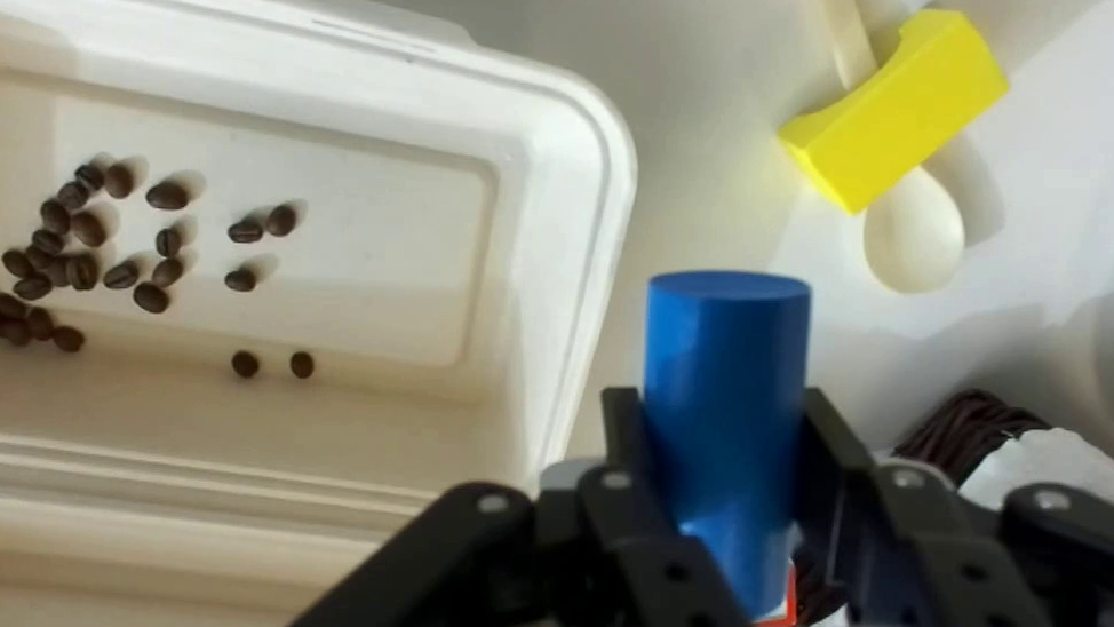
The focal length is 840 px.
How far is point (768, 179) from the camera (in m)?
0.295
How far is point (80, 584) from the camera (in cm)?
30.0
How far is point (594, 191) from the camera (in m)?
0.256
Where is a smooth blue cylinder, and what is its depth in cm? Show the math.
Location: (725, 317)
Endpoints: (649, 437), (797, 447)
Span in the image = √((797 - 649)² + (447 - 437)²) = 148 px
Actual span ≈ 2.6 cm
Distance = focal length × actual span / span in the image = 840 × 2.6 / 148 = 14.8 cm
